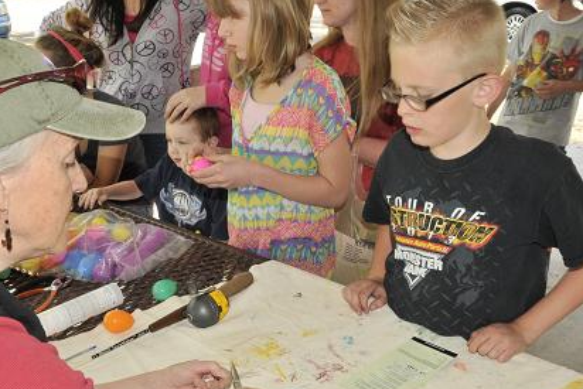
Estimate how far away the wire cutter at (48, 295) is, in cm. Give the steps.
Edge pixels: (22, 300), (71, 280)
Physical size across the line of sight ≈ 14.7 cm
Apparent size = sqrt((71 - 22)^2 + (300 - 280)^2) = 53 px
Focal length ≈ 630 px
Distance from the camera = focal length * physical size / apparent size = 630 * 14.7 / 53 = 174.7 cm
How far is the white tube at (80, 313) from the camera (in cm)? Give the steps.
Edge pixels: (42, 326), (122, 291)
Physical size across the line of sight ≈ 22.8 cm
Apparent size = sqrt((122 - 42)^2 + (326 - 291)^2) = 87 px
Distance from the camera = focal length * physical size / apparent size = 630 * 22.8 / 87 = 165.1 cm
